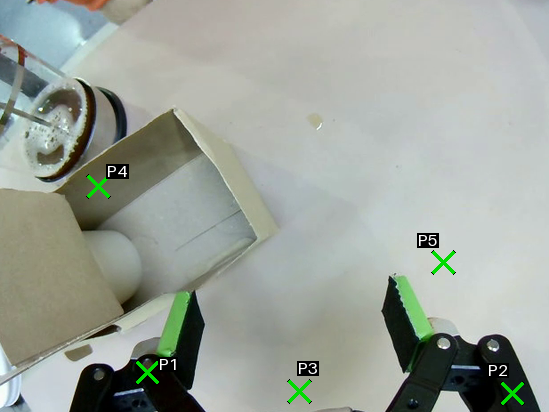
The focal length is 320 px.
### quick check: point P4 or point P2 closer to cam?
point P2

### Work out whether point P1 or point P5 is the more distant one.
point P5

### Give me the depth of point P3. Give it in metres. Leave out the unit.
0.230

